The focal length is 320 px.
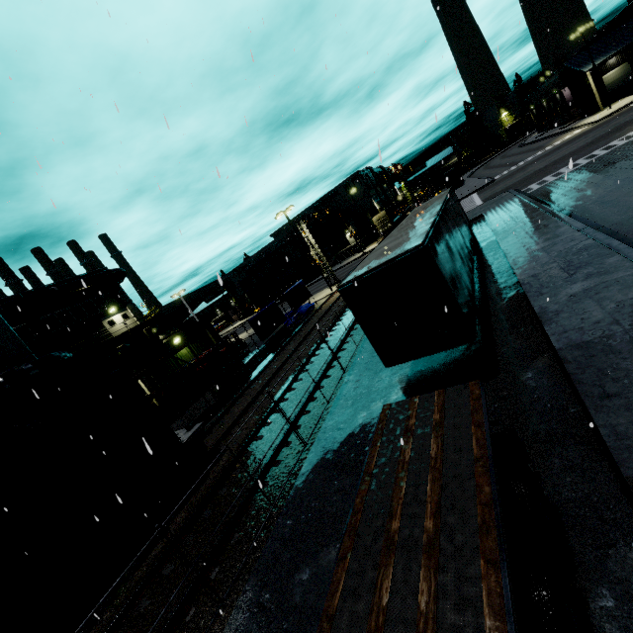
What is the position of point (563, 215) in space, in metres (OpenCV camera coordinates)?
(11.49, -4.72, 14.73)

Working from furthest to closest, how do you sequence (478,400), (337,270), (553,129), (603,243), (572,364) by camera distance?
(553,129)
(337,270)
(603,243)
(572,364)
(478,400)

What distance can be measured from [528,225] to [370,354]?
36.0 ft

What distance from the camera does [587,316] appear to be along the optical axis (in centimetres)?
760

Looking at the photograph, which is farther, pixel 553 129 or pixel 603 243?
pixel 553 129

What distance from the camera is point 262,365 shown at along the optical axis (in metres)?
22.9

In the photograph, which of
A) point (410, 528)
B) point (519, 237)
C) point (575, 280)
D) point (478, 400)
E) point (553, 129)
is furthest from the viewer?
point (553, 129)

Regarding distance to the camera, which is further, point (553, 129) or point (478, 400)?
point (553, 129)

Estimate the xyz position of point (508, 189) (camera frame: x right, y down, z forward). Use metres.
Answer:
(18.61, -12.30, 30.62)

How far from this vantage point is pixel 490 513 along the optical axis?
3.68 metres

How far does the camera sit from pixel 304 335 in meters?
23.0

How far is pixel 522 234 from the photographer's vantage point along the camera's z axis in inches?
613

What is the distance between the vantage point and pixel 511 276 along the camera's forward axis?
13.2 m

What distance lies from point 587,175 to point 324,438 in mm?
22691

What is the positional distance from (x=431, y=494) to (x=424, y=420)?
157 centimetres

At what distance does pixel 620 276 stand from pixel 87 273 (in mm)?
39069

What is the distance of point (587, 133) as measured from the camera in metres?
34.2

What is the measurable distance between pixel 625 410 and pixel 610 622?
2.96 metres

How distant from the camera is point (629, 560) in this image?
392cm

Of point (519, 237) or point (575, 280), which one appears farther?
point (519, 237)

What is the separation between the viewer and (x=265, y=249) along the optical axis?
2485 inches

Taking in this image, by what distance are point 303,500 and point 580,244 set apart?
1240 cm

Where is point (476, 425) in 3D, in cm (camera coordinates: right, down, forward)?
(250, 171, 496)
